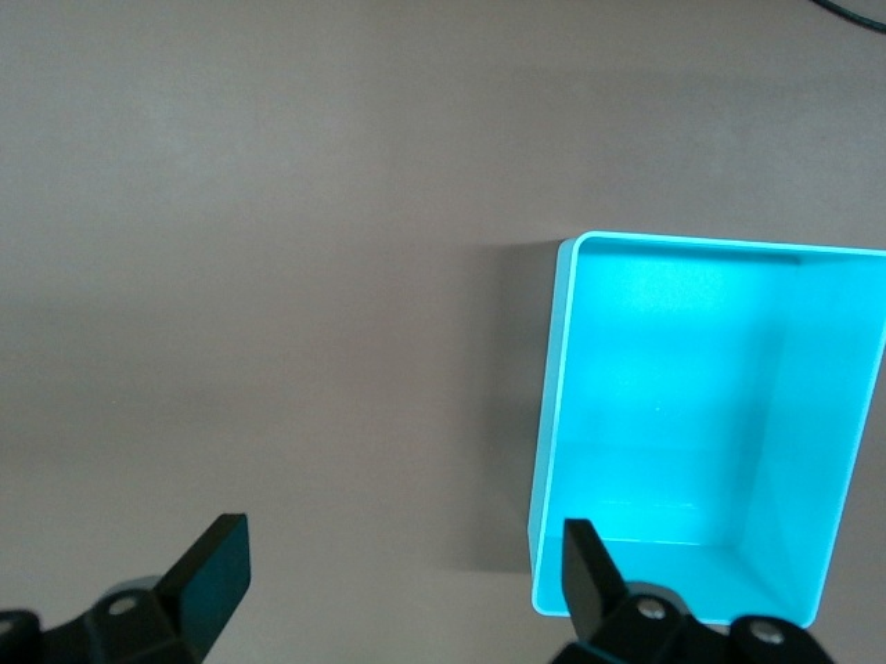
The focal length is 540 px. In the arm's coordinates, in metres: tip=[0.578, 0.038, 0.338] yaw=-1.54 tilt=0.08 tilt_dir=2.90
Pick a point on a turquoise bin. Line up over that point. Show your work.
Turquoise bin: pixel (715, 363)
Going straight down, the gripper lands at: (438, 327)
Offset right in the picture ≈ 0.262 m
Offset up in the picture ≈ -0.037 m
Picture right, in the arm's axes = (cos(yaw), sin(yaw)) = (cos(-1.54), sin(-1.54)) = (0.031, -1.000)
Picture up, in the arm's axes = (-sin(yaw), cos(yaw)) = (1.000, 0.031)
Move = offset right × picture right + offset up × picture up = 0.262 × (0.031, -1.000) + (-0.037) × (1.000, 0.031) = (-0.029, -0.263) m
Goal = tip + move = (0.578, 0.038) + (-0.029, -0.263) = (0.549, -0.225) m
Distance to move = √((-0.029)² + (-0.263)²) = 0.265 m
Lined up before the move (within 0.02 m)? 0.265 ≥ 0.02, so no
